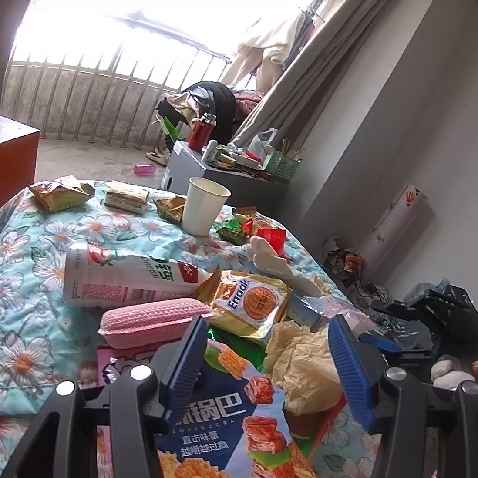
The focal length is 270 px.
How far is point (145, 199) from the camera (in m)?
0.417
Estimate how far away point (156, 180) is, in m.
1.649
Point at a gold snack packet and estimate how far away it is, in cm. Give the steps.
Pixel: (246, 304)
Opposite edges: (198, 287), (283, 316)
Apparent size = √((283 − 198)² + (316 − 287)²) = 90 px
Real size ≈ 10.0 cm
Depth = focal length × real size ÷ apparent size = 270 × 10.0 ÷ 90 = 30.0 cm
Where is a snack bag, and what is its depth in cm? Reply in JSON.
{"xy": [233, 466], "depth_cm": 13.6}
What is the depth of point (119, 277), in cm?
22.8
